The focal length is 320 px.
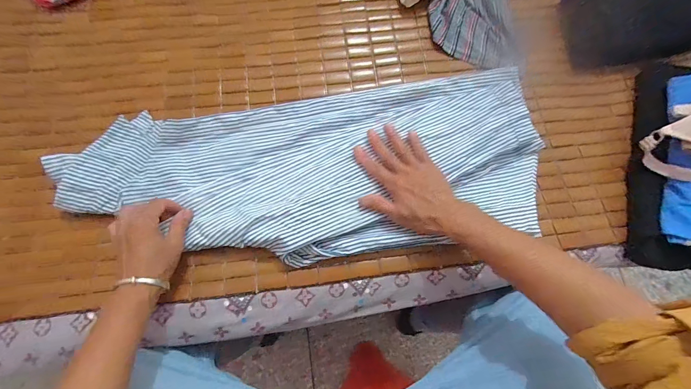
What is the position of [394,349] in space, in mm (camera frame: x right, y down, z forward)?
(127, 405, 832)

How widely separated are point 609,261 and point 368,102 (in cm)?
40.7

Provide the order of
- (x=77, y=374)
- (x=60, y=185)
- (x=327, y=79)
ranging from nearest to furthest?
(x=77, y=374), (x=60, y=185), (x=327, y=79)

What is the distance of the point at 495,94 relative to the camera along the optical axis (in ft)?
1.523

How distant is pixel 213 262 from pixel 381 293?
23.2cm

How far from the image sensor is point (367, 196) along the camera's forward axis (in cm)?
42.2

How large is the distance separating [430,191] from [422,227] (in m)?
0.045

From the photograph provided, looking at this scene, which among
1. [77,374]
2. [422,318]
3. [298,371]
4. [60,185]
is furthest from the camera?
[298,371]

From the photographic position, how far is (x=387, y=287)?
433 mm

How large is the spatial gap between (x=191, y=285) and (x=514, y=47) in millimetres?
608

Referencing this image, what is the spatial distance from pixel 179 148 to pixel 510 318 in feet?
1.702

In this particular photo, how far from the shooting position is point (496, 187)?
0.449m

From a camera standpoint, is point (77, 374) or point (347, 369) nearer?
point (77, 374)

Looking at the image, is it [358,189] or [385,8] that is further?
[385,8]

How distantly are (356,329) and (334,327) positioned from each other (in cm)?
5.7

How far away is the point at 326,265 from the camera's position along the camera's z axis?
1.398ft

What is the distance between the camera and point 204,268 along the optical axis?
427mm

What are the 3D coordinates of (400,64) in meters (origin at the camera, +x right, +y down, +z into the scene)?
(0.090, -0.216, 0.528)

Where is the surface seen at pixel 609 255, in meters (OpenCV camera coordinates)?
(0.366, 0.085, 0.442)

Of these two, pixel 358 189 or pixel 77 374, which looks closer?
pixel 77 374

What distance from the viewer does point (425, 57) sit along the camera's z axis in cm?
52.7

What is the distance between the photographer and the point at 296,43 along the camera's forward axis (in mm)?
542

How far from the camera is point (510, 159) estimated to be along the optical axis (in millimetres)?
457
